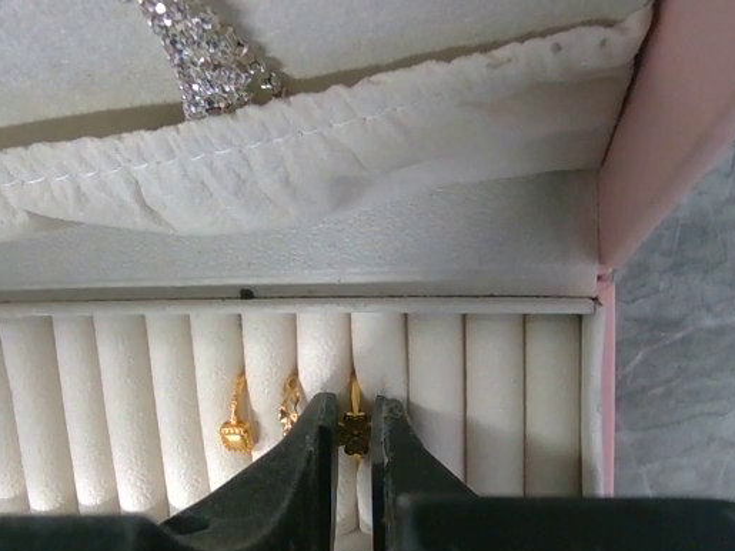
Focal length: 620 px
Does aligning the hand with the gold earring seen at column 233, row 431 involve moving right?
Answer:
No
